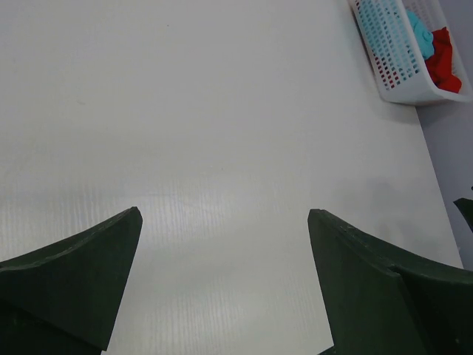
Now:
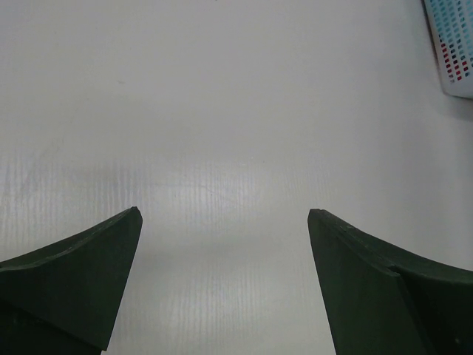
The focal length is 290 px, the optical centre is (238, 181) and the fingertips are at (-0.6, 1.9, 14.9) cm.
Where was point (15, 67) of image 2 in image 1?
out of view
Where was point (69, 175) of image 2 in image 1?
[35, 192]
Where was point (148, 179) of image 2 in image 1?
[113, 191]
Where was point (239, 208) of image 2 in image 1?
[202, 213]
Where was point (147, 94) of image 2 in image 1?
[107, 113]
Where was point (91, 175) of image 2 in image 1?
[56, 190]
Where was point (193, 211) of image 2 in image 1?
[158, 218]
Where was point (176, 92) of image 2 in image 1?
[135, 111]
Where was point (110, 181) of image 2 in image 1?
[76, 194]
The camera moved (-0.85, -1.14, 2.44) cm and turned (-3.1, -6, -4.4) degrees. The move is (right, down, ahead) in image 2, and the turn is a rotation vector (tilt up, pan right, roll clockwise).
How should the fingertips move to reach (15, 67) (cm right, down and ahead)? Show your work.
Match in image 1: out of view, so can't triangulate
Depth ~ 21.1 cm
Right of the camera ~ -16.4 cm
Down from the camera ~ -8.4 cm
From the fingertips = (right, down, depth) - fingertips = (-16.4, -8.4, 21.1) - (-0.6, 1.9, 14.9) = (-15.8, -10.3, 6.2) cm
Between the fingers? no
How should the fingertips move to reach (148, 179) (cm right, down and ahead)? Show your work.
Match in image 1: (113, 191)
Lens distortion: small
Without the rotation = (113, 191) rotated by (3.1, 6, 4.4) degrees = (148, 167)
Disparity in y = 167 - 179 = -12 px
Pixels from centre = 167 - 181 = -14 px
Depth = (focal length * move down - pixels from centre * move ahead) / disparity = (290 * (-1.14) - (-14) * 2.44) / (-12) = (-330.6 - (-34.16)) / (-12) = -296.44 / (-12) = 24.7 cm
Right of the camera = (x - centre x) * depth / focal length = (148 - 238) * 24.7 / 290 = -7.7 cm
Down from the camera = (y - centre y) * depth / focal length = (179 - 181) * 24.7 / 290 = -0.2 cm
From the fingertips = (right, down, depth) - fingertips = (-7.7, -0.2, 24.7) - (-0.6, 1.9, 14.9) = (-7.1, -2.1, 9.8) cm
Between the fingers? no
